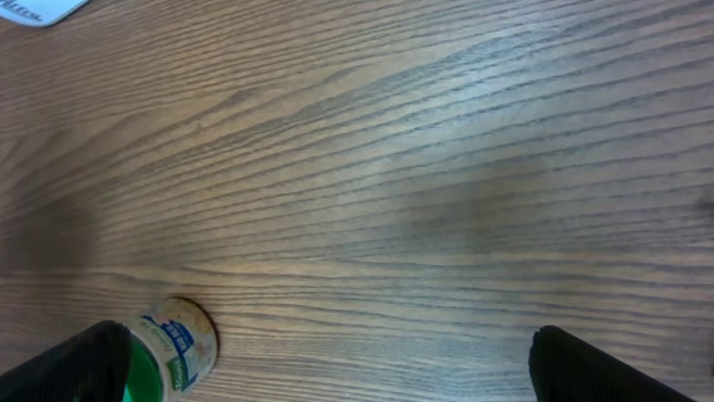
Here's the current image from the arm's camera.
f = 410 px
I'd like the distance from the camera to the surface at <497, 81>.
[1] 22.8 cm
[2] 40.3 cm
[3] 71.5 cm
Answer: [1] 22.8 cm
Would you say the surface at <33, 107> sits under 20 cm away from the camera?
[1] No
[2] Yes
Answer: [1] No
what's the real distance the surface at <497, 81> to the surface at <257, 109>
[1] 15.1 cm
[2] 21.2 cm
Answer: [1] 15.1 cm
Find the distance between the surface at <377, 263> and the camera.
[1] 9.0 cm
[2] 26.2 cm
[3] 15.3 cm
Answer: [2] 26.2 cm
what is distance of the surface at <193, 209> to the camera
[1] 29.8 cm
[2] 14.1 cm
Answer: [1] 29.8 cm
camera to the surface at <271, 271> distance pls
[1] 19.4 cm
[2] 28.6 cm
Answer: [2] 28.6 cm
